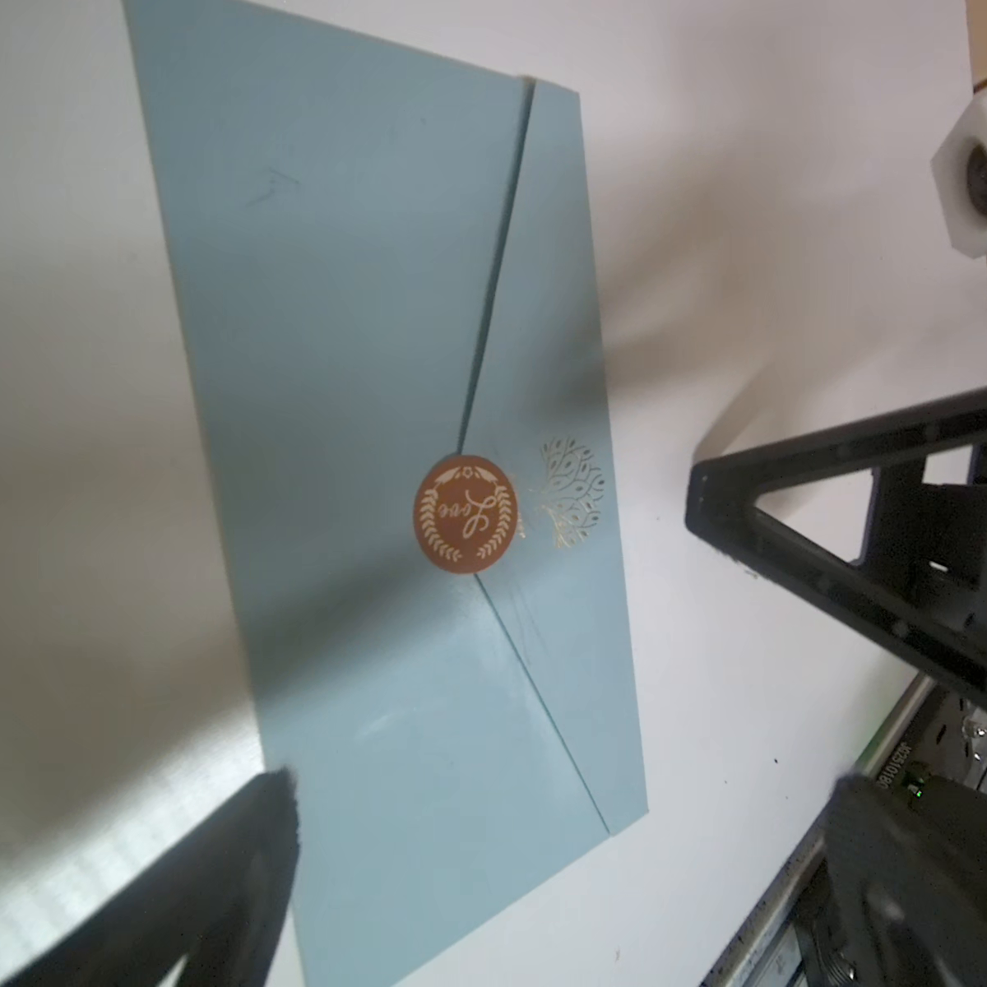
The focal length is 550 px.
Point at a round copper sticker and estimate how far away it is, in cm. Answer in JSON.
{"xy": [463, 512], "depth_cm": 14.8}
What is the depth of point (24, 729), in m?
0.099
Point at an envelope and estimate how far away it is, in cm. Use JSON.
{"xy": [370, 176], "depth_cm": 12.9}
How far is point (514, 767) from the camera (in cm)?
16.2
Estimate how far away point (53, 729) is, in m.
0.101
